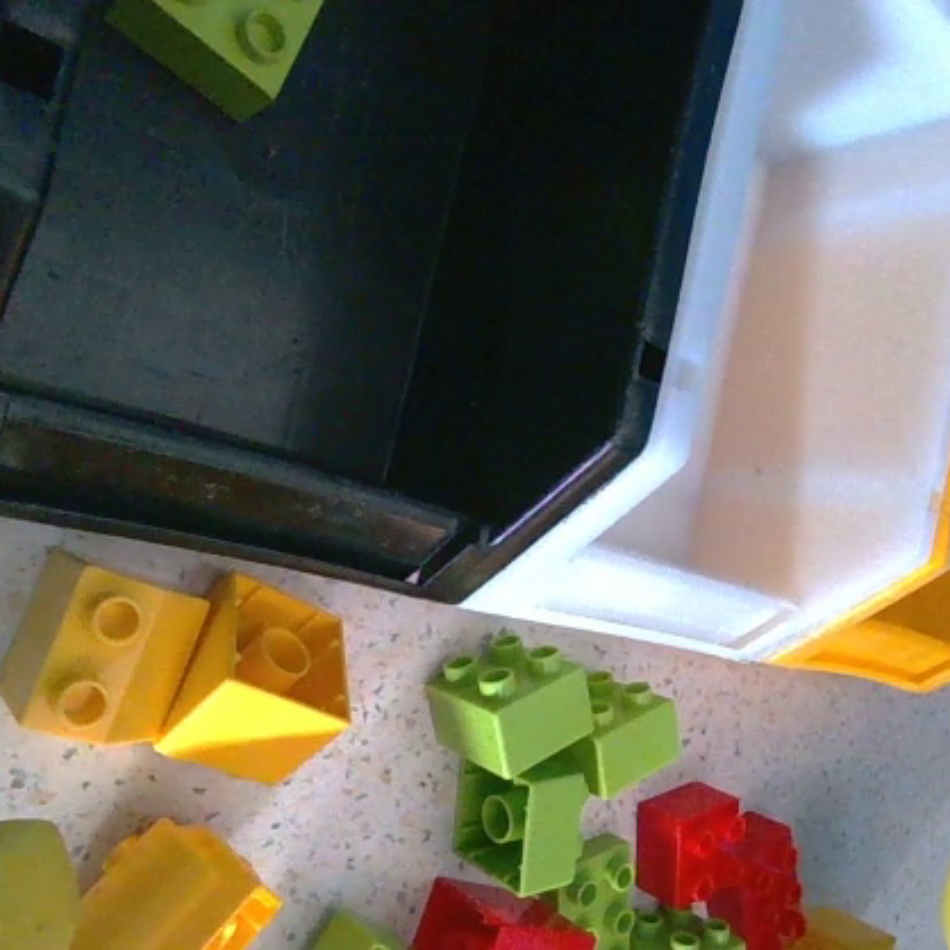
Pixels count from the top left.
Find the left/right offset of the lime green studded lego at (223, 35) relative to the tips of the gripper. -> 5.6 centimetres left
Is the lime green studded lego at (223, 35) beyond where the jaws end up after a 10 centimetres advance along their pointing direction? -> yes
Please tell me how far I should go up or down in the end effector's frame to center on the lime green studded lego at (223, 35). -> 8.4 centimetres up
